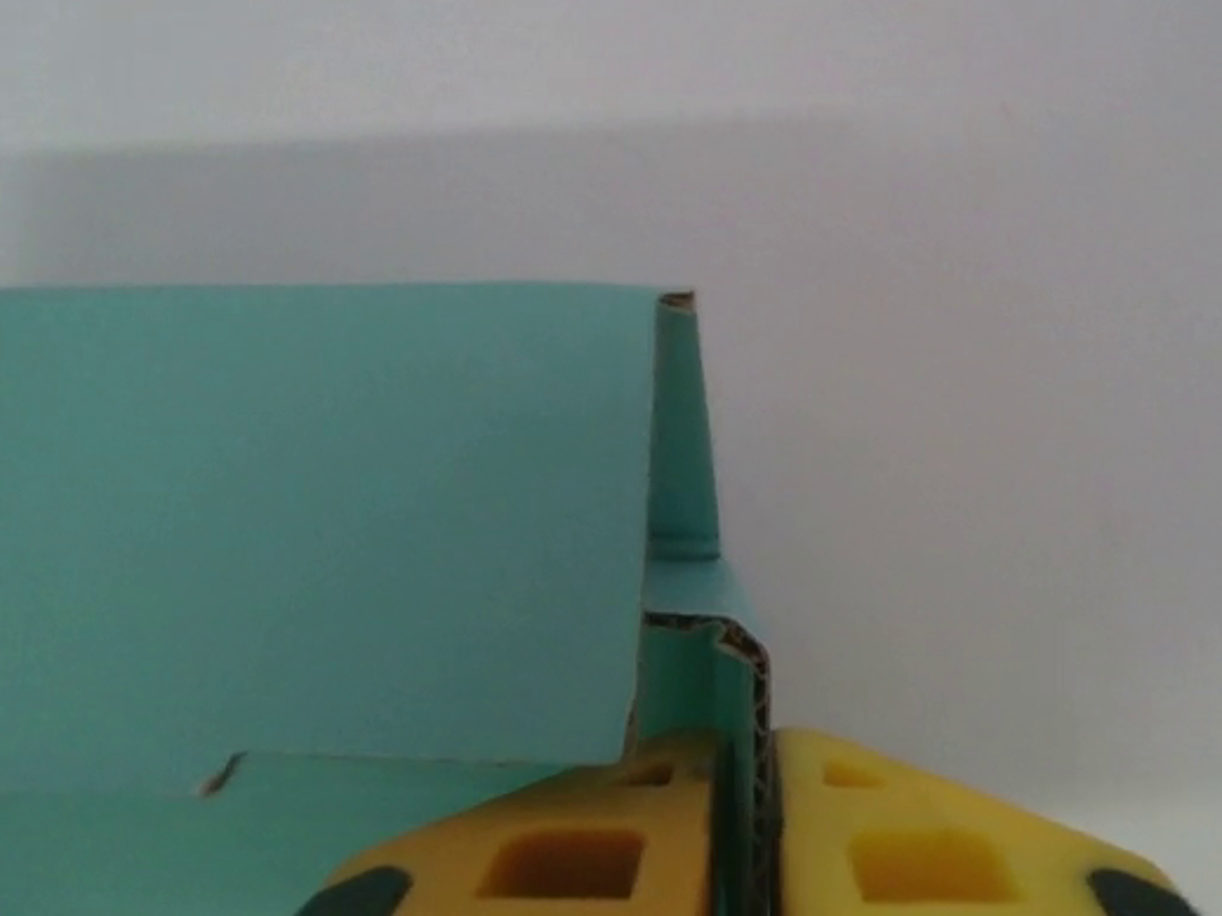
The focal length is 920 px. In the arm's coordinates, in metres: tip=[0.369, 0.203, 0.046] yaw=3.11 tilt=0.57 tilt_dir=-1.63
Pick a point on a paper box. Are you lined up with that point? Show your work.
Paper box: pixel (314, 509)
Where the gripper would land: (748, 727)
Offset right in the image ≈ -0.038 m
Offset up in the image ≈ 0.028 m
Image right, in the arm's axes = (cos(yaw), sin(yaw)) = (cos(3.11), sin(3.11)) = (-1.000, 0.032)
Image up, in the arm's axes = (-sin(yaw), cos(yaw)) = (-0.032, -1.000)
Move = offset right × image right + offset up × image up = -0.038 × (-1.000, 0.032) + 0.028 × (-0.032, -1.000) = (0.037, -0.029) m
Goal = tip + move = (0.369, 0.203) + (0.037, -0.029) = (0.406, 0.174) m
Distance to move = √(0.037² + (-0.029)²) = 0.047 m
Lined up (within 0.02 m)? 0.047 ≥ 0.02, so no
